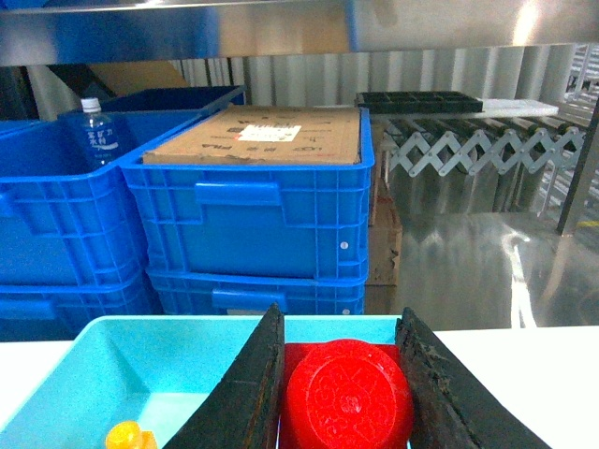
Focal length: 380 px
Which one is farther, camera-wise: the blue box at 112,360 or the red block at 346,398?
blue box
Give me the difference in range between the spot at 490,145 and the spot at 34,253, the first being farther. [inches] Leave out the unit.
33.1
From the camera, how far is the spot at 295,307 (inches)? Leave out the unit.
20.6
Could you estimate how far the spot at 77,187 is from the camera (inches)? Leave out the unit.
17.2
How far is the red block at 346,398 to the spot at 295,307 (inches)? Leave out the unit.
17.9
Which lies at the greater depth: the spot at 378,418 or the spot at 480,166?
spot at 480,166
